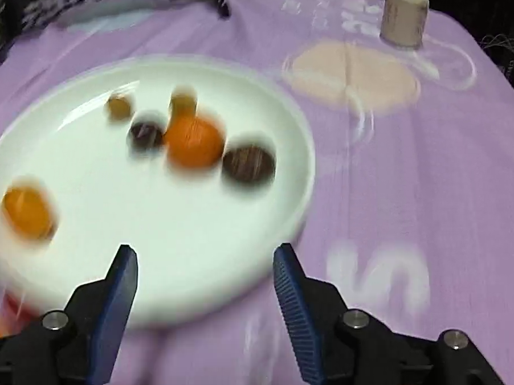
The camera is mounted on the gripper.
Jaw opening for the orange at pixel <195, 140>?
1) 43 mm 2) 83 mm
1
Can you tell how far the orange at pixel <195, 140> is from the camera?
1) 525 mm 2) 249 mm
2
